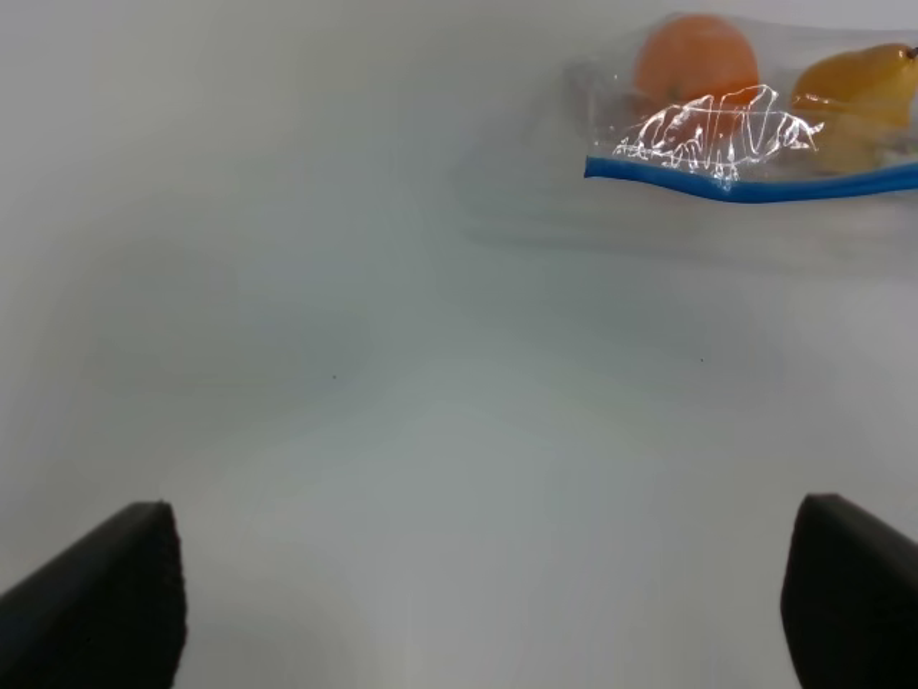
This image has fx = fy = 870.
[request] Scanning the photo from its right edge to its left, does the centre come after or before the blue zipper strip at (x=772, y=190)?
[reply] After.
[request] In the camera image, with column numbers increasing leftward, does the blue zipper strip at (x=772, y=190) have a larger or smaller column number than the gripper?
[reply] Smaller.
